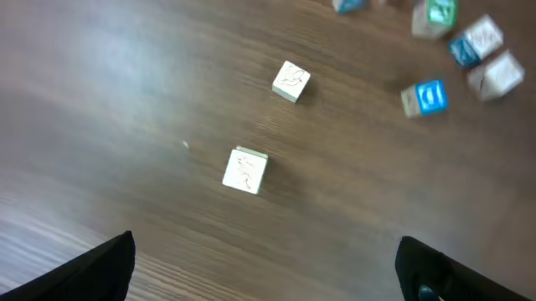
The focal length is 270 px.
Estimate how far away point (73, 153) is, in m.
0.318
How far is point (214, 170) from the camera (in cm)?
31.7
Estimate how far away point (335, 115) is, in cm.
31.6
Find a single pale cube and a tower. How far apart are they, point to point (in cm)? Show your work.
Single pale cube: at (291, 81), depth ≈ 28.7 cm
Tower: at (245, 170), depth ≈ 22.7 cm
Difference across the image ≈ 10.0 cm
Depth difference = 28.7 − 22.7 = 6.0 cm
Total distance = √(difference across the image² + depth difference²) = √(10.0² + 6.0²) = 11.7 cm
